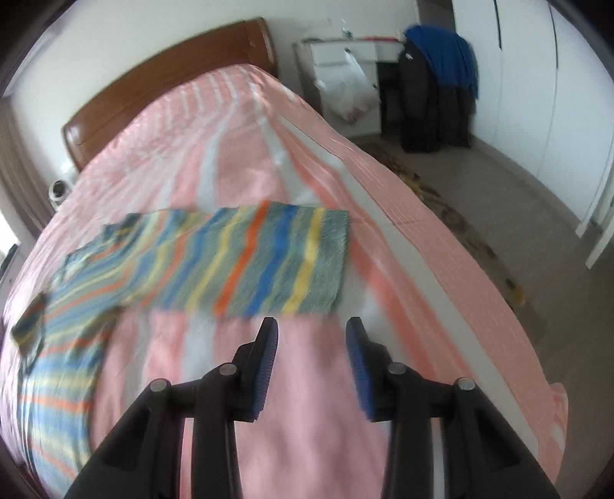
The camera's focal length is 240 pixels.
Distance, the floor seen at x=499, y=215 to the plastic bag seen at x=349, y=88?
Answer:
108.3 cm.
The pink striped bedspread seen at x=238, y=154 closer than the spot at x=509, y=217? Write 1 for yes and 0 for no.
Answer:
1
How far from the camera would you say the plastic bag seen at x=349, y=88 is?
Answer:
108.6 cm.
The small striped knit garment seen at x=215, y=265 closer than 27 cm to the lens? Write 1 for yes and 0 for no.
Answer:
1
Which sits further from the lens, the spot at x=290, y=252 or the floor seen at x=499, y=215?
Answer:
The floor seen at x=499, y=215.
